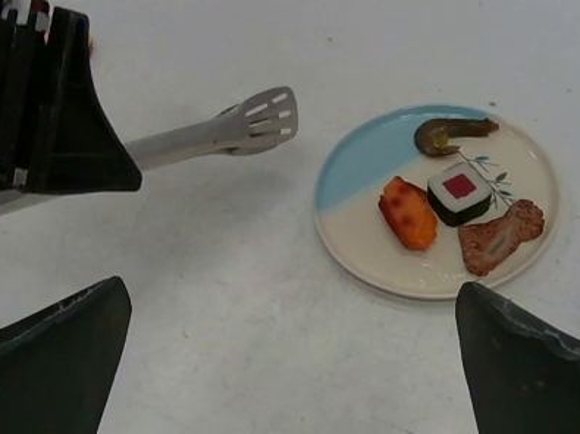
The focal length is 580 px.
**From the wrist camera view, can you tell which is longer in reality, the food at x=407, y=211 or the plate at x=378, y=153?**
the plate

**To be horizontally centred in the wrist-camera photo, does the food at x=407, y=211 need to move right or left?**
left

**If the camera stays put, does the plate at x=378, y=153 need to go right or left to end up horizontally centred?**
left

